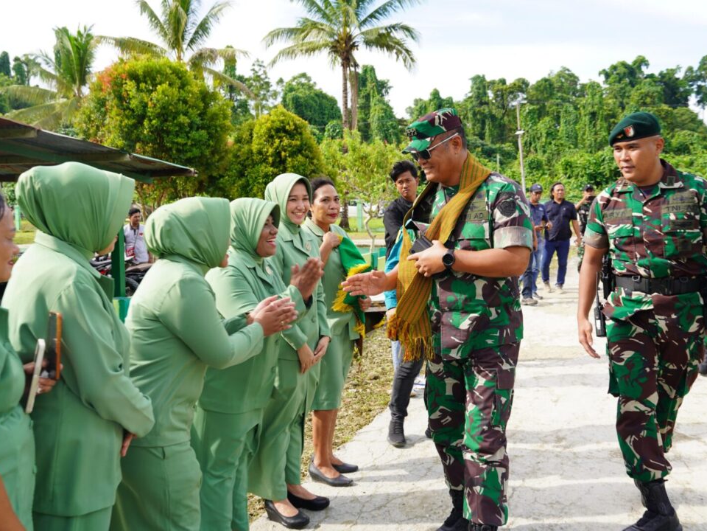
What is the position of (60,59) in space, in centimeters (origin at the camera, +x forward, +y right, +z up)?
(3088, -1495, 1049)

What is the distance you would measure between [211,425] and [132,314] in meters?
0.80

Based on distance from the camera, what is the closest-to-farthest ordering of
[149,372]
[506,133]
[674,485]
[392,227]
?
1. [149,372]
2. [674,485]
3. [392,227]
4. [506,133]

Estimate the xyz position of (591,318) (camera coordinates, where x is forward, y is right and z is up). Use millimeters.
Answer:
(8312, 3279, -727)

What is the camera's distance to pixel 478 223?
294 cm

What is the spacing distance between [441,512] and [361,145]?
19.8 metres

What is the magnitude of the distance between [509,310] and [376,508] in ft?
4.74

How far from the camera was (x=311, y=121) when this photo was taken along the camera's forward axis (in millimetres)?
62752

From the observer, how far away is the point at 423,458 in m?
4.23

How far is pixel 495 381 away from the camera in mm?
2866

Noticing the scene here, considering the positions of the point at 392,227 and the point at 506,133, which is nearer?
the point at 392,227

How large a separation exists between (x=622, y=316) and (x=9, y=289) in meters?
2.88

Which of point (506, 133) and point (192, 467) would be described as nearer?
point (192, 467)

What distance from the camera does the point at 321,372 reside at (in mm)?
3951

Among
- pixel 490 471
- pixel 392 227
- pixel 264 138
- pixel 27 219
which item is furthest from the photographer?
pixel 264 138

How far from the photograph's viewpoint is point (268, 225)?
3081mm

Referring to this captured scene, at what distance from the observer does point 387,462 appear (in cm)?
418

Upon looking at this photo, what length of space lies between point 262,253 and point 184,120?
1519cm

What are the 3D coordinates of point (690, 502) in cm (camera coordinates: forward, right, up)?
(338, 189, -133)

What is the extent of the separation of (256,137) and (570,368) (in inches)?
577

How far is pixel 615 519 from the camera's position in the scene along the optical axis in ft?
10.6

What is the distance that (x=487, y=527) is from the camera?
2.77 m

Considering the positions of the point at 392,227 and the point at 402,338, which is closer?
the point at 402,338
